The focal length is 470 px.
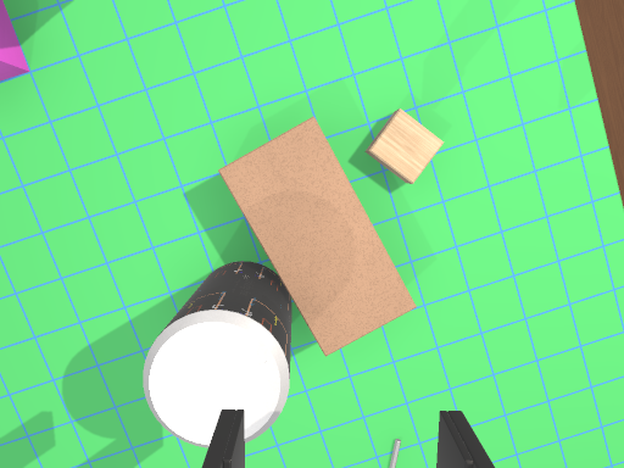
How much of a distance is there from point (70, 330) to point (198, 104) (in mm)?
180

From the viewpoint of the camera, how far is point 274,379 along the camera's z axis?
210 millimetres

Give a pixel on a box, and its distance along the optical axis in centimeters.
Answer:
(317, 237), 28.3 centimeters

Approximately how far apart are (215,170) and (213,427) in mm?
168

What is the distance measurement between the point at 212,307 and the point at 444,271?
0.598 ft

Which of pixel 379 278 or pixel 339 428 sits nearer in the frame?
pixel 379 278

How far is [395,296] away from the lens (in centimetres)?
28.9

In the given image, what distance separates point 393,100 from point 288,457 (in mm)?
265

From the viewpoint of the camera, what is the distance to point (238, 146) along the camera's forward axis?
31.6 centimetres

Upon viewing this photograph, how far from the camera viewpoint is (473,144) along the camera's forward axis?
0.321m

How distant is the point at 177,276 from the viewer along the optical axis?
1.070 ft

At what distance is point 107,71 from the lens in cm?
30.7

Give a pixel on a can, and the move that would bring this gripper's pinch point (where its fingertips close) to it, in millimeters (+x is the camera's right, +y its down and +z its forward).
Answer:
[223, 355], offset (-48, -9, 67)

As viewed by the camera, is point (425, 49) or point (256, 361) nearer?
point (256, 361)

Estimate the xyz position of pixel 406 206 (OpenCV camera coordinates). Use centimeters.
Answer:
(6.5, -1.9, 32.5)

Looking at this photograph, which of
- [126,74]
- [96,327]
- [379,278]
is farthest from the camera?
[96,327]

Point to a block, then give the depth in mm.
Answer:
(404, 146), 300 mm

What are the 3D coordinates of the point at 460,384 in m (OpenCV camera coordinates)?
(0.108, 0.109, 0.344)

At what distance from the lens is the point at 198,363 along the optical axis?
8.19 inches

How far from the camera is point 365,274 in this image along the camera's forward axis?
0.940 ft
